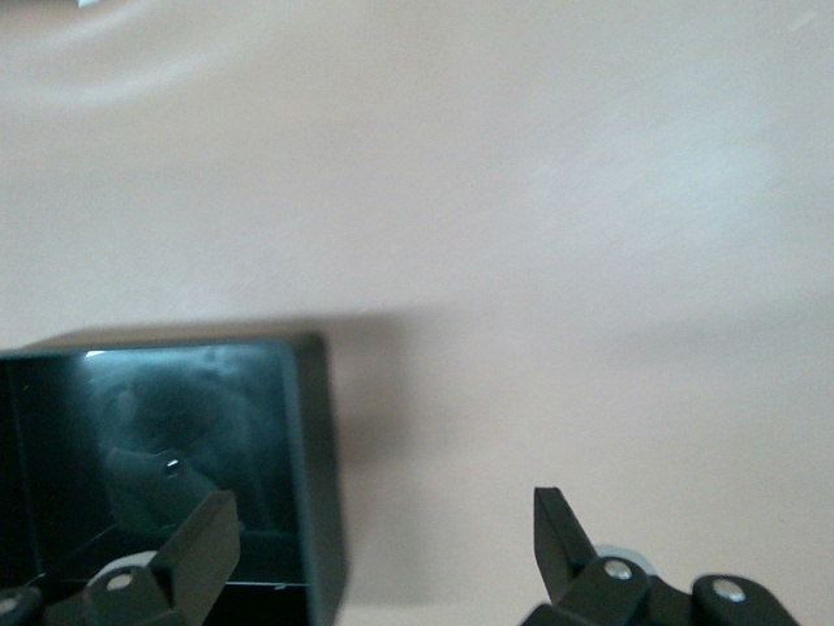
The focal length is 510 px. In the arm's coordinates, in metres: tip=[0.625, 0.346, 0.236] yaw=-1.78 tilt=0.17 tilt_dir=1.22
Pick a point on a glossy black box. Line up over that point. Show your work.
Glossy black box: pixel (120, 436)
Where the gripper would land: (453, 362)
Error right in the picture ~ -0.290 m
Error up in the picture ~ -0.068 m
Picture right, in the arm's axes = (cos(yaw), sin(yaw)) = (cos(-1.78), sin(-1.78)) = (-0.208, -0.978)
Picture up, in the arm's axes = (-sin(yaw), cos(yaw)) = (0.978, -0.208)
Move = error right * picture right + error up * picture up = -0.290 * (-0.208, -0.978) + (-0.068) * (0.978, -0.208) = (-0.006, 0.298) m
Goal = tip + move = (0.625, 0.346) + (-0.006, 0.298) = (0.619, 0.644) m
Length of the move = sqrt((-0.006)**2 + 0.298**2) = 0.298 m
Already lined up (within 0.02 m)? 0.298 >= 0.02, so no
